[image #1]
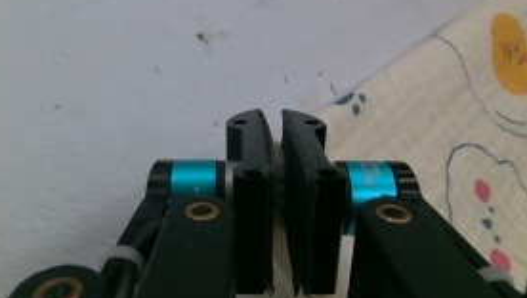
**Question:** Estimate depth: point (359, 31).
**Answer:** Approx. 0.203 m

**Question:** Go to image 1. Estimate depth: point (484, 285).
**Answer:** Approx. 0.058 m

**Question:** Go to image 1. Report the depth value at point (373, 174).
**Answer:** Approx. 0.084 m

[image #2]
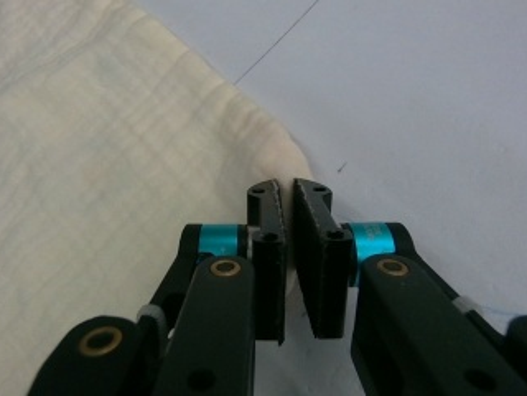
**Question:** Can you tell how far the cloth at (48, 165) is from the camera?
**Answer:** Approx. 0.139 m

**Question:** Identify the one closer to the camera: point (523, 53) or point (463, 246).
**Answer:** Point (463, 246)

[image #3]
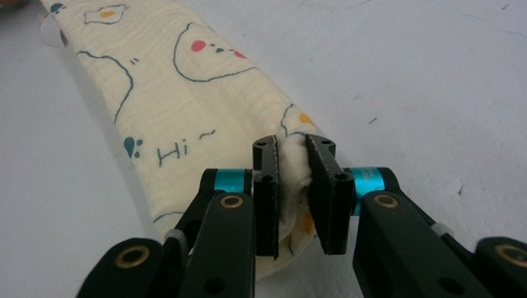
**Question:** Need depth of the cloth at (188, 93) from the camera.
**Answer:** Approx. 0.129 m

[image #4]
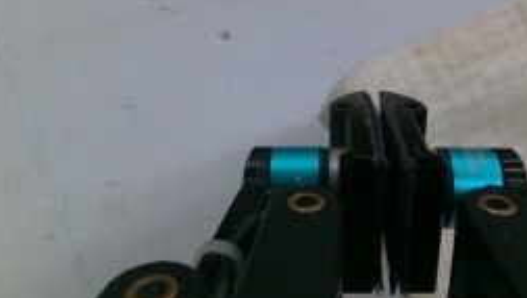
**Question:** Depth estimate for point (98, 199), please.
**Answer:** Approx. 0.178 m

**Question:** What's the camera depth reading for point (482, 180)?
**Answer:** Approx. 0.075 m

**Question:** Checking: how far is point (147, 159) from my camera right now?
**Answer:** Approx. 0.188 m

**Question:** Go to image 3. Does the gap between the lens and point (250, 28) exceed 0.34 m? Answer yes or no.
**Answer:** No

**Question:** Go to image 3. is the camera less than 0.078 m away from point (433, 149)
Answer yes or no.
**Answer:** No

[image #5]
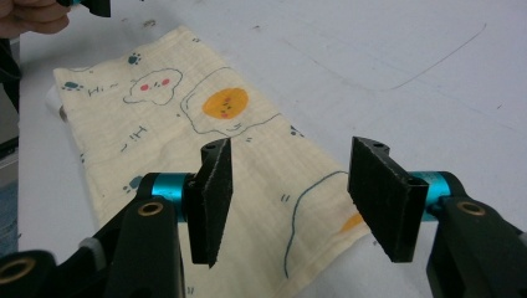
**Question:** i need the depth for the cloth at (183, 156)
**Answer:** Approx. 0.200 m

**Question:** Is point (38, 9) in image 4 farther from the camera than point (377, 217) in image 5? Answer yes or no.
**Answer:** Yes

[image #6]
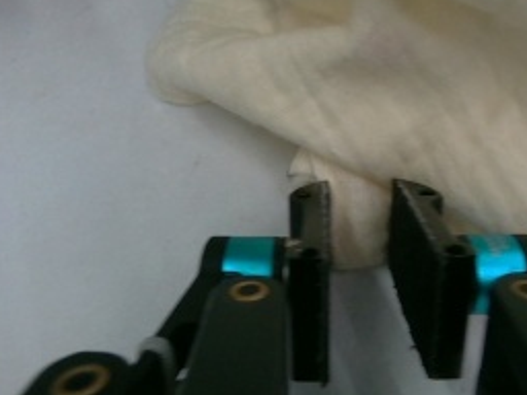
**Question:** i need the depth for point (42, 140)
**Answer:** Approx. 0.145 m

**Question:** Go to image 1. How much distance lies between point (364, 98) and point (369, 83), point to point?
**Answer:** Approx. 0.009 m

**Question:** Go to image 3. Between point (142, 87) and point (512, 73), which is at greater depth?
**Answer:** Point (142, 87)

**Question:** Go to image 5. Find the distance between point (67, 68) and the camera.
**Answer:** Approx. 0.320 m

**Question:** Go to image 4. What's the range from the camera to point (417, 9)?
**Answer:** Approx. 0.248 m

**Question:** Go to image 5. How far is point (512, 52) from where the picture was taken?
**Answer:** Approx. 0.203 m

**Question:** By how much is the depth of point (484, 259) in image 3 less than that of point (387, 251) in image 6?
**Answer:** 0.040 m

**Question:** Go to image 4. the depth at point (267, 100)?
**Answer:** Approx. 0.207 m

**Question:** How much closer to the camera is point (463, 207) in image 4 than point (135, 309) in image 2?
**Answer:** 0.042 m

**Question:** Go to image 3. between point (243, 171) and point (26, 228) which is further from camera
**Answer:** Point (26, 228)

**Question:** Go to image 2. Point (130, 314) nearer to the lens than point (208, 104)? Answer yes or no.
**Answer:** Yes

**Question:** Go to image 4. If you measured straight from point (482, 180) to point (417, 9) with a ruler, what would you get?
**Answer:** Approx. 0.200 m

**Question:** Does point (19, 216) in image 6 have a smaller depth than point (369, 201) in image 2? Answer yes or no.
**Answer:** No

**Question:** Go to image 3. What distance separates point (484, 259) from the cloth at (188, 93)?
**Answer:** Approx. 0.120 m

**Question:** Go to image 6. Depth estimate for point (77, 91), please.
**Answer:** Approx. 0.153 m

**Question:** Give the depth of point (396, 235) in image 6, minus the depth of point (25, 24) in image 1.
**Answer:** -0.061 m

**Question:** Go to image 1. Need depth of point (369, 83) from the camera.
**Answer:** Approx. 0.172 m

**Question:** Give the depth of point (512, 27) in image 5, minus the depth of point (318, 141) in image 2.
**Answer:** 0.096 m

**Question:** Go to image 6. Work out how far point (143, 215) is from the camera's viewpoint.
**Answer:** Approx. 0.126 m

